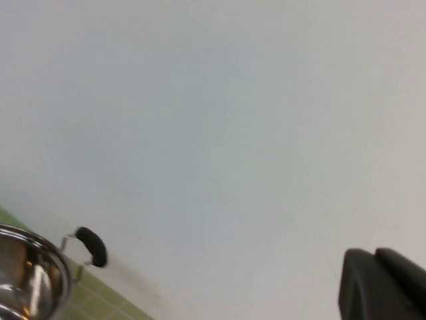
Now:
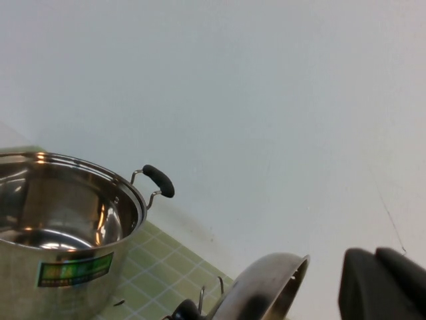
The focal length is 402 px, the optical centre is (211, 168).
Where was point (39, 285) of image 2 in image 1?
out of view
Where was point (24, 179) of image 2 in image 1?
out of view
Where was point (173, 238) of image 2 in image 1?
[117, 292]
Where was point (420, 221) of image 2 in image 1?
hidden
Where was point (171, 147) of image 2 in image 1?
[113, 197]
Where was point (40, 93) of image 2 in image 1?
out of view
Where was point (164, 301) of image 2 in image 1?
out of view
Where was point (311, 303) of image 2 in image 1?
out of view
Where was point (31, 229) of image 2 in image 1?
out of view
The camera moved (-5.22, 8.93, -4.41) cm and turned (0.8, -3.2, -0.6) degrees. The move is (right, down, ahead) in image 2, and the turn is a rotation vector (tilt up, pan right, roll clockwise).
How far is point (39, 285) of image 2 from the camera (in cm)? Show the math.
Match in image 1: out of view, so can't triangulate
Estimated depth ≈ 42.9 cm
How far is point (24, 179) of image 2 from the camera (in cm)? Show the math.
Match in image 1: out of view, so can't triangulate
Estimated depth ≈ 57.3 cm
